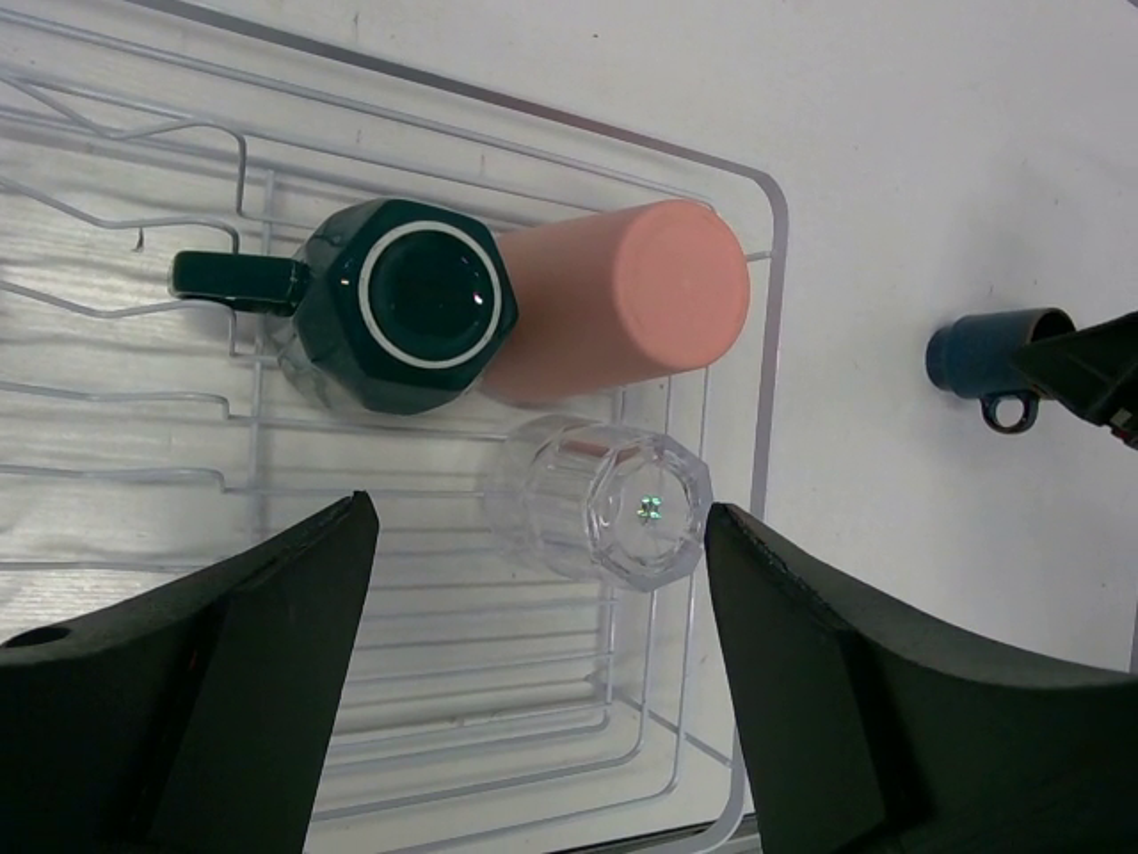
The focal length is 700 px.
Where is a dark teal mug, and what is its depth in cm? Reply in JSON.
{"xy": [393, 306], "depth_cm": 21.5}
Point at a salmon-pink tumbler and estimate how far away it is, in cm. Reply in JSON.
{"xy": [633, 294], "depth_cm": 23.6}
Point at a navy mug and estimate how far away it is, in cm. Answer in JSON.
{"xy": [969, 365], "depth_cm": 49.4}
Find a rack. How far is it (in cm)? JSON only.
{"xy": [191, 125], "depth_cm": 30.4}
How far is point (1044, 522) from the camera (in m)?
0.61
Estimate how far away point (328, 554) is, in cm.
12.1
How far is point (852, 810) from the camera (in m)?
0.07
